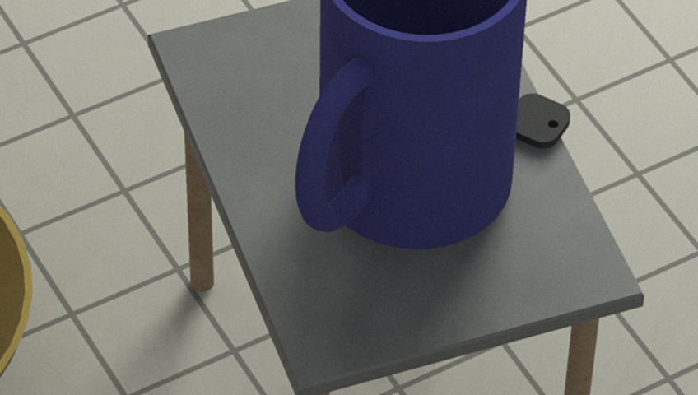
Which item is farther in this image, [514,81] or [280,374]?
[280,374]

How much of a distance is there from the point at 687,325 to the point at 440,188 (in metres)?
0.212

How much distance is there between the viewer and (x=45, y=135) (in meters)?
1.325

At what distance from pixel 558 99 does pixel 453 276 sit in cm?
25.5

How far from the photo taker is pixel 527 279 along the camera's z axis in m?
1.102

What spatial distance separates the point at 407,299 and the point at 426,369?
154 millimetres

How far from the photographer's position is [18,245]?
1219 mm

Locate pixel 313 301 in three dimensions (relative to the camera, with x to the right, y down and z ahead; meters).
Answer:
(-0.013, 0.037, 1.095)

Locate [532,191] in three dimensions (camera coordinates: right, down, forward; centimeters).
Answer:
(6.7, -0.2, 112.9)

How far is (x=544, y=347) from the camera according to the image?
49.36 inches

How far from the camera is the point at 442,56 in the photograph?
1.034 meters

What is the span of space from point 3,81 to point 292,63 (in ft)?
0.715

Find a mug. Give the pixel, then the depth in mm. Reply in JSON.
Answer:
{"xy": [412, 119], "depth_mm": 1058}

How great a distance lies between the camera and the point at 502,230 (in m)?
1.117

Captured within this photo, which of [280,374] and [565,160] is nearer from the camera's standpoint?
[565,160]

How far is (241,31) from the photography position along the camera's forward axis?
3.869ft

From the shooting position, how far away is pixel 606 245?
3.652 feet

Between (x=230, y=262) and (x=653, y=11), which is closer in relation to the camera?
(x=230, y=262)
